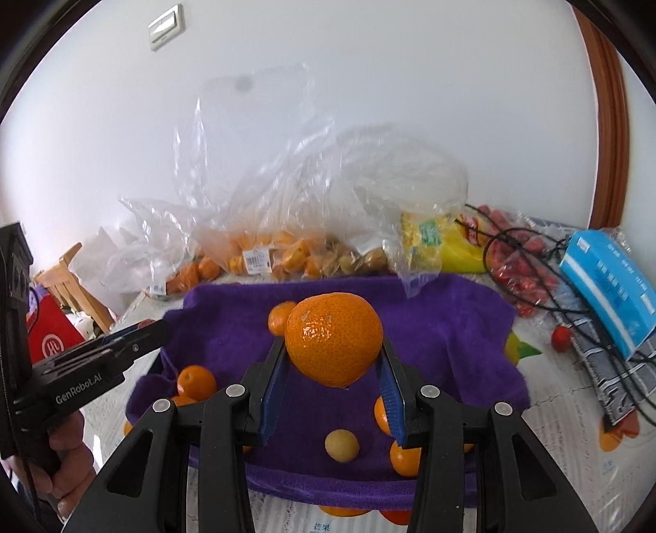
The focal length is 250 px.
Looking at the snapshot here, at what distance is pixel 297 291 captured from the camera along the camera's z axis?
0.285m

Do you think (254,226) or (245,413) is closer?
(245,413)

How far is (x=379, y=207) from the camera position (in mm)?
259

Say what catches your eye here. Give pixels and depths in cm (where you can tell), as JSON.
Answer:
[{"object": "wall switch", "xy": [165, 27]}, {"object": "wooden chair", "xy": [68, 282]}, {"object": "plain white wall", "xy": [369, 102], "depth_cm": 30.2}]

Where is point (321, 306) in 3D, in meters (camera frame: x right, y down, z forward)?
(-0.005, 0.011, 0.101)

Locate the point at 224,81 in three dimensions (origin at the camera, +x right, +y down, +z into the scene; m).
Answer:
(-0.120, -0.216, 0.194)

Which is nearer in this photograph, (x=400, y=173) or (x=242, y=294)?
(x=400, y=173)

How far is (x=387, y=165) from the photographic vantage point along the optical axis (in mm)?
228

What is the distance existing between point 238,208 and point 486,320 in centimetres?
28.9

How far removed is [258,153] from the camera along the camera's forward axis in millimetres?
252

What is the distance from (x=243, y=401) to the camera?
0.071m

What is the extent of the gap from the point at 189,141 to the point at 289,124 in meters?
0.117

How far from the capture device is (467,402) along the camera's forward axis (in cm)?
15.2

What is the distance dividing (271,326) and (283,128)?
222 mm

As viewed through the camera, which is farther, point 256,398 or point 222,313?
point 222,313

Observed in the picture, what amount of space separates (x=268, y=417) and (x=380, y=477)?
12.7 centimetres

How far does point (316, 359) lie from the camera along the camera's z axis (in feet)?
0.306

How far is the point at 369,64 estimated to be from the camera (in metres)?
0.263
